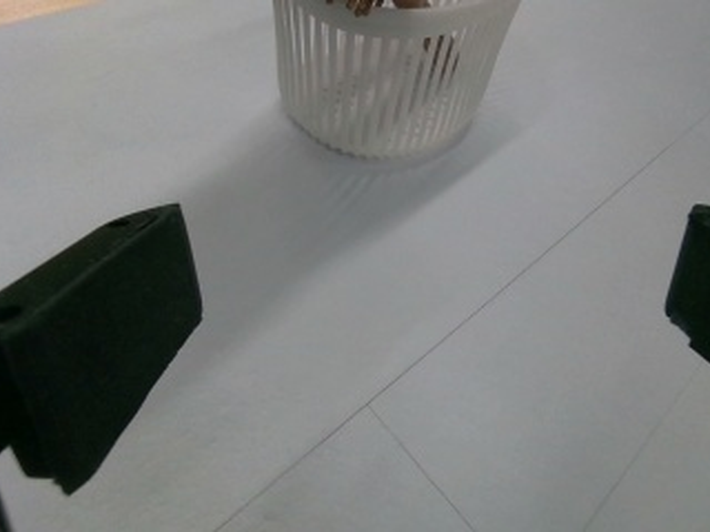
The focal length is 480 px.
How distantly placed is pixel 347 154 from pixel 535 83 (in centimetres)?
15.5

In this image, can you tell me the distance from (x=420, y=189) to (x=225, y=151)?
10.7 centimetres

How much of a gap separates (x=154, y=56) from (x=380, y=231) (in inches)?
7.10

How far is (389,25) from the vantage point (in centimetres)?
19.2

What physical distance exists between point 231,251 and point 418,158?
11.8 centimetres

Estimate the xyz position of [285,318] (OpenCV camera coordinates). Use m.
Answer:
(-0.030, 0.023, 0.216)

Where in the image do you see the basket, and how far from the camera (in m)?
[389,74], 0.217 m

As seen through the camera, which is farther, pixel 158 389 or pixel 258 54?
pixel 258 54

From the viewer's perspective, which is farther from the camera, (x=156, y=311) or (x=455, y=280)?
(x=455, y=280)

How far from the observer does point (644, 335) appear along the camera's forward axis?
0.228 meters

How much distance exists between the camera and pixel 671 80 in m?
0.345

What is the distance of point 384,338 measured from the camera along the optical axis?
0.215 m

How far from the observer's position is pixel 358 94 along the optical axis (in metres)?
0.229

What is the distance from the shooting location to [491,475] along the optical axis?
188mm

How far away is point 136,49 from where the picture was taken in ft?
0.986

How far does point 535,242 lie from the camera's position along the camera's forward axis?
252mm

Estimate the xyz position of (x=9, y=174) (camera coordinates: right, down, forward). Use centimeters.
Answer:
(-16.3, -4.4, 24.2)

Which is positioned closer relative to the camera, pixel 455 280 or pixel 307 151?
pixel 455 280
